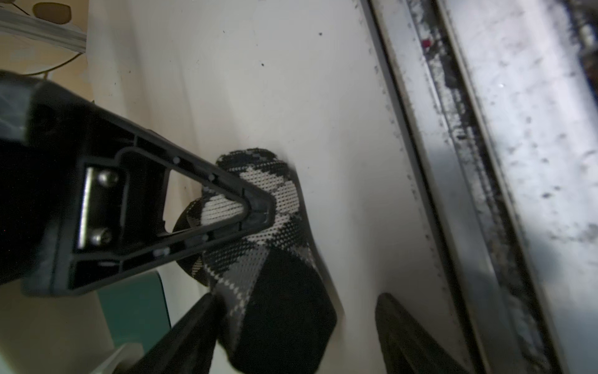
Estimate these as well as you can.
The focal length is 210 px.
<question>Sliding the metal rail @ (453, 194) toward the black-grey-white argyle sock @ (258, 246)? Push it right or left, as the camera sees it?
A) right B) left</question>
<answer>B</answer>
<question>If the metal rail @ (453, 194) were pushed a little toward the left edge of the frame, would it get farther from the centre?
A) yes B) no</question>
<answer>B</answer>
